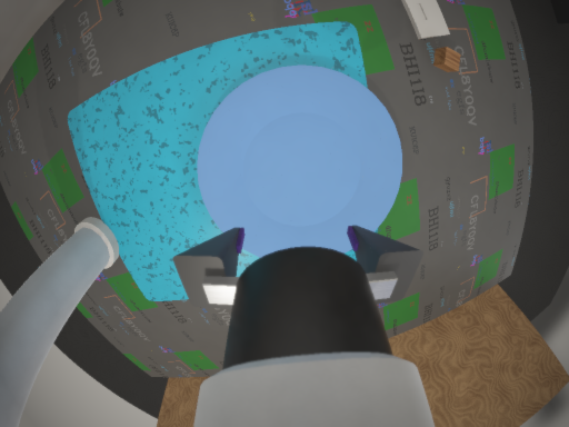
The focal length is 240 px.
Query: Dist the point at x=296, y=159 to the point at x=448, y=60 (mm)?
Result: 237
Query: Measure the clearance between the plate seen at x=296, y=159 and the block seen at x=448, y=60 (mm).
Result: 106
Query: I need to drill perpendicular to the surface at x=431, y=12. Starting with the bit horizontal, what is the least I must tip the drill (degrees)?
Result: 89
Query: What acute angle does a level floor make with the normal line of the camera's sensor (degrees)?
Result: 64
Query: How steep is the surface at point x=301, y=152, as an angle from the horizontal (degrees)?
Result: 0
